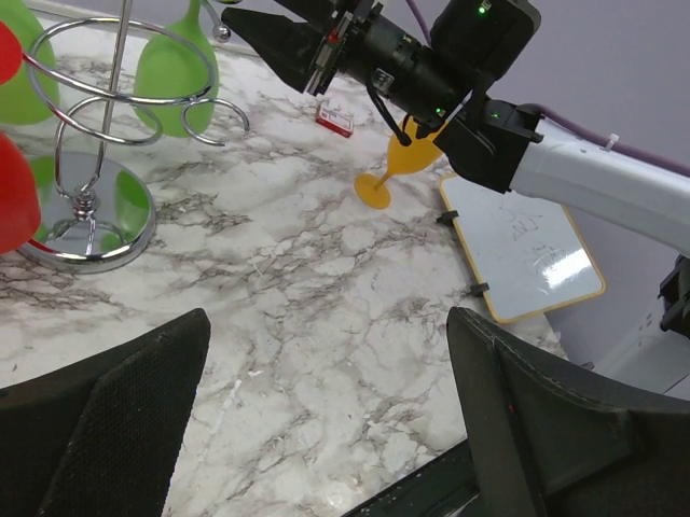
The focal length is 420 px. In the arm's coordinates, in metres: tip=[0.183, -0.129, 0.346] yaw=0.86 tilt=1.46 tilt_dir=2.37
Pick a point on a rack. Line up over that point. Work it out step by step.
Rack: at (97, 207)
Where the gripper would land: (161, 452)
Gap right in the image: about -0.120 m
Gap up in the image: about 0.229 m
Image right, in the arm's axes = (cos(yaw), sin(yaw)) = (cos(0.86), sin(0.86)) = (0.652, 0.758)
Image up, in the arm's axes = (-sin(yaw), cos(yaw)) = (-0.758, 0.652)
Move = gap right * image right + gap up * image up = -0.120 * (0.652, 0.758) + 0.229 * (-0.758, 0.652) = (-0.252, 0.058) m
New position = tip + move = (0.183, -0.129) + (-0.252, 0.058) = (-0.069, -0.071) m
Length of the move = sqrt((-0.252)^2 + 0.058^2) = 0.259 m
Lined up to begin with (within 0.02 m)? 0.259 >= 0.02, so no
